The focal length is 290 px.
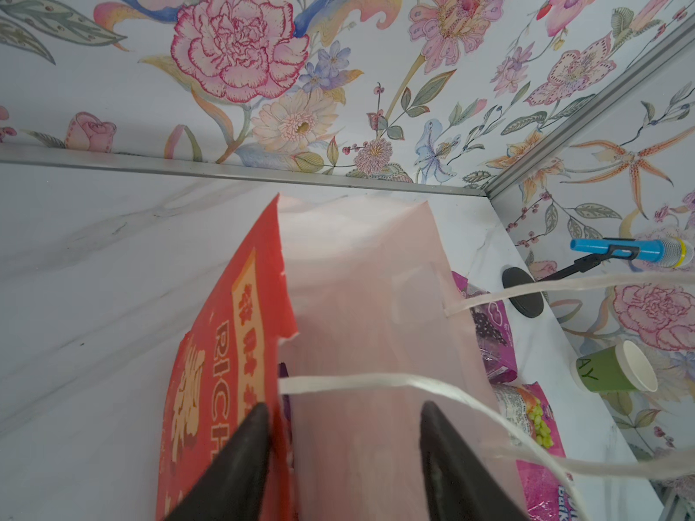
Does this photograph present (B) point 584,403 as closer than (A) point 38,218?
No

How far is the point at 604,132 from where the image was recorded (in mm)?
676

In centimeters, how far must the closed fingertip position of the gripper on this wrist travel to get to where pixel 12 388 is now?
32.7

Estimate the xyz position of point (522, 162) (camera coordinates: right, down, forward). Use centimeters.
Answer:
(48.6, -25.6, 80.9)

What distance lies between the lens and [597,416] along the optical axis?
62.1 cm

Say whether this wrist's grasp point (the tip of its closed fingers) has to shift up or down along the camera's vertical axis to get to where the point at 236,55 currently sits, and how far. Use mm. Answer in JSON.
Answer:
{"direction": "up", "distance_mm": 282}

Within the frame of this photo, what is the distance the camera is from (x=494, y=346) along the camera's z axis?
1.515ft

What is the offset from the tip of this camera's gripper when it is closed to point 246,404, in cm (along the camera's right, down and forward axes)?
(-3.3, -0.4, 0.2)

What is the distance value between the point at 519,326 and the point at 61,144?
2.688ft

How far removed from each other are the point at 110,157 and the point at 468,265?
0.649 m

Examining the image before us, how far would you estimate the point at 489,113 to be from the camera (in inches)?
24.38

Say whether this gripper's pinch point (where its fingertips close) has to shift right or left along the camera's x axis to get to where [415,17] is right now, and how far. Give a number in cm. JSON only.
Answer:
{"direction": "right", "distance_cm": 9.2}

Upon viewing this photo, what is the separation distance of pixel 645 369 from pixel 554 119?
54.0 cm

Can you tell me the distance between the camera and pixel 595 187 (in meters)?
0.701

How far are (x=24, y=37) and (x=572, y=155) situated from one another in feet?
3.237

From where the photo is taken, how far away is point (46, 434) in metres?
0.246

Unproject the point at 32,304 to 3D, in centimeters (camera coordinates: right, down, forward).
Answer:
(-30.0, 3.9, 27.7)

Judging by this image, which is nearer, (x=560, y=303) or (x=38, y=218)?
(x=38, y=218)

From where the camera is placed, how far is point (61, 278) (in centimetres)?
29.6

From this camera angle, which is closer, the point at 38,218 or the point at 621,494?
the point at 38,218

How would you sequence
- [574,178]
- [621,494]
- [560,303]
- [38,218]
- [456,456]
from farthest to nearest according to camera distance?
[560,303]
[574,178]
[621,494]
[38,218]
[456,456]

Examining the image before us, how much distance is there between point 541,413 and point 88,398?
1.929ft

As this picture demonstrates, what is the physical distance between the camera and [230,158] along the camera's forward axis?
0.468 meters

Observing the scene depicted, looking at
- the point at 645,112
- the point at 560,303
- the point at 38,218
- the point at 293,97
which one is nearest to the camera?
the point at 38,218

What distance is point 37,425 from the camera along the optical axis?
9.69 inches

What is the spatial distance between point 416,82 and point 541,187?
0.526 m

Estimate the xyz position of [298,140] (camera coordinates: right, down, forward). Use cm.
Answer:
(-8.3, -19.1, 49.1)
